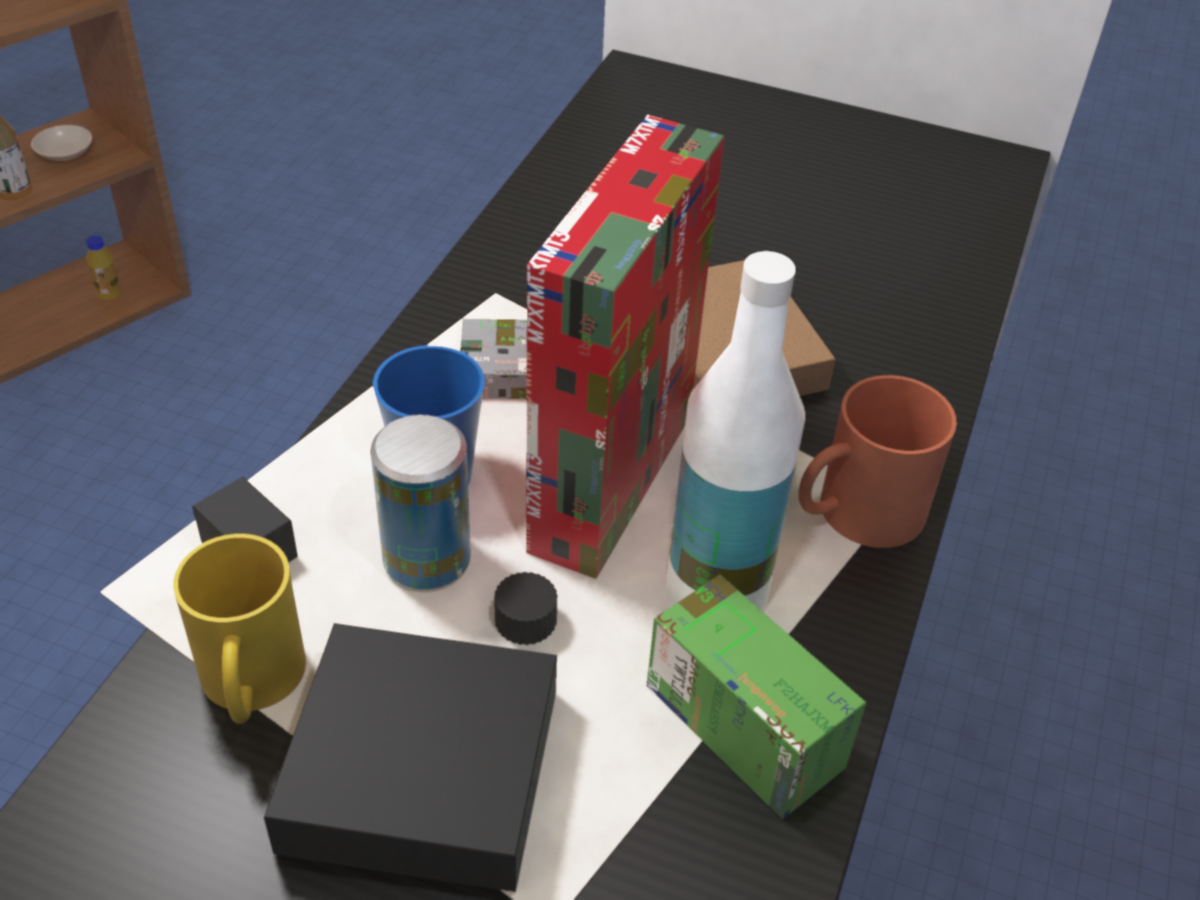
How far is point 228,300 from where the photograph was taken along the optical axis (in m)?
2.60

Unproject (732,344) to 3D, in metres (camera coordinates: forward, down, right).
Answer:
(0.824, -0.065, 0.081)

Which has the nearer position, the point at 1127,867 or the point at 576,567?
the point at 576,567

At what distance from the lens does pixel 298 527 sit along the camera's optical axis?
1.03 m

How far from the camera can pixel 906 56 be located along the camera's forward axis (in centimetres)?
144.0

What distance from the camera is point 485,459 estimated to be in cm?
108.6

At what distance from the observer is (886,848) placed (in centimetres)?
183.2

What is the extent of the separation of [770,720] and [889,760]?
117.8cm

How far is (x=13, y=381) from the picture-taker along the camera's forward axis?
7.911 ft

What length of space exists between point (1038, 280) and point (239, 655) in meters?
2.25

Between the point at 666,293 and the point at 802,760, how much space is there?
1.066ft

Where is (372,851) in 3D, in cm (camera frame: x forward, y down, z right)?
(81.4, 24.3, -13.8)

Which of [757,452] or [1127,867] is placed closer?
[757,452]

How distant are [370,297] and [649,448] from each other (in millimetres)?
1693

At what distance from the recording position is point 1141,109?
127.92 inches

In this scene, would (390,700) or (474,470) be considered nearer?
(390,700)

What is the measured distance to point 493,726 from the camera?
33.65 inches

